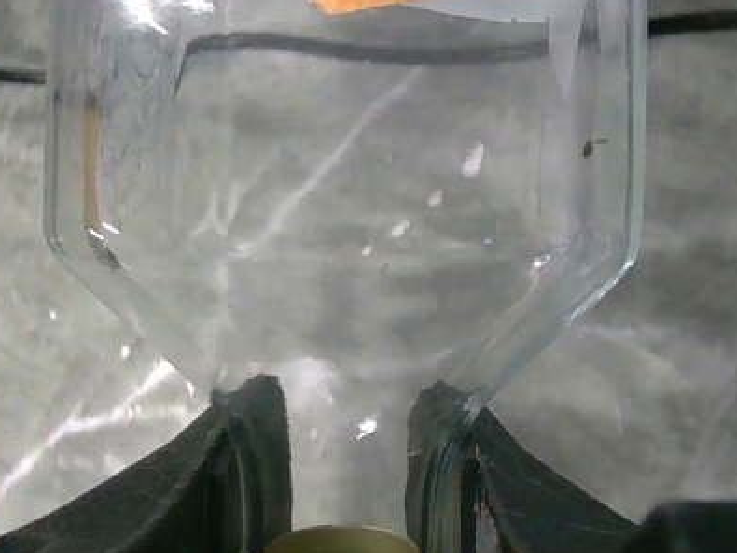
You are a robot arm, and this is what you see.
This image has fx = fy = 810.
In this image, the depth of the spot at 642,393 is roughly 16 centimeters.
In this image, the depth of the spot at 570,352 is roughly 17 centimeters.
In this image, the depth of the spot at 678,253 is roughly 16 centimeters.
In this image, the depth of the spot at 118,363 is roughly 20 centimeters.
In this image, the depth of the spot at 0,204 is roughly 21 centimeters.
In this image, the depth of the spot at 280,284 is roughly 11 centimeters.
